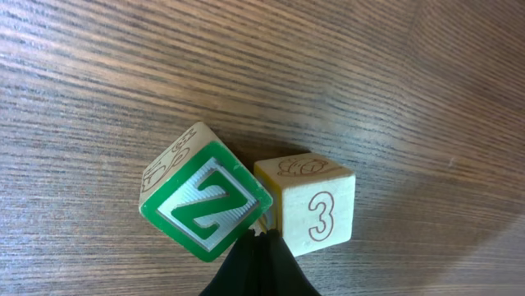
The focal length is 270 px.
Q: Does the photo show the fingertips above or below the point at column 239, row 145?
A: Below
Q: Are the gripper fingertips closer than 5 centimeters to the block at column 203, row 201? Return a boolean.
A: True
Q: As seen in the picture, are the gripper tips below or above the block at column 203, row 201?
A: Below
